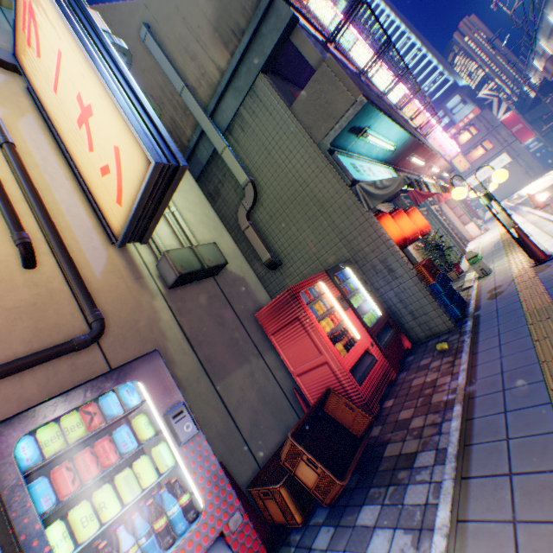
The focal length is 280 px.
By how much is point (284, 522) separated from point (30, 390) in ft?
8.89

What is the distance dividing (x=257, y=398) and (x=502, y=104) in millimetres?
54022

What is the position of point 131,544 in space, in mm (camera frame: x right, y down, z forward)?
(-933, 1730, 1783)

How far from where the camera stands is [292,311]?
4.03 m

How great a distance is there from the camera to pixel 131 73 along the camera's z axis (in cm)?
866

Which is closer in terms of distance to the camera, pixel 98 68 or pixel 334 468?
pixel 98 68

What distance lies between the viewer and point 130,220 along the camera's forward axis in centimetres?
307

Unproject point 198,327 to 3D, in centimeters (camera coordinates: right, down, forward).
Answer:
(-108, 71, 380)

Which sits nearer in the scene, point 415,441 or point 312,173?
point 415,441

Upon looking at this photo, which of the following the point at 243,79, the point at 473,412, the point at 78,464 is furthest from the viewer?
the point at 243,79

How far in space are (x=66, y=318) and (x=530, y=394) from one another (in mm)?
4476

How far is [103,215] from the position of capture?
11.3 ft

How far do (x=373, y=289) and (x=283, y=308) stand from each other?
96.0 inches

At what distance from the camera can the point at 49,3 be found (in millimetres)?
3062

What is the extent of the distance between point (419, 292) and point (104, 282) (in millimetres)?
5078

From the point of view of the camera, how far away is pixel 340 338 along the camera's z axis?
13.8 ft

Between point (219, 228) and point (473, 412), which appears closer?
point (473, 412)

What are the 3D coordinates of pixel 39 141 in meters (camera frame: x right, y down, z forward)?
(-3.28, -1.87, 3.83)

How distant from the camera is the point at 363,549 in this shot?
202 centimetres

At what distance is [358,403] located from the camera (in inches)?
147

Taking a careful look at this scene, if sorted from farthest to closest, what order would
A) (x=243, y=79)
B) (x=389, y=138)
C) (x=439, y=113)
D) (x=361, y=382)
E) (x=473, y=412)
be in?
1. (x=439, y=113)
2. (x=389, y=138)
3. (x=243, y=79)
4. (x=361, y=382)
5. (x=473, y=412)

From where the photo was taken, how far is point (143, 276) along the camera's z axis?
3713 mm

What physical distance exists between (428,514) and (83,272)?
400 cm
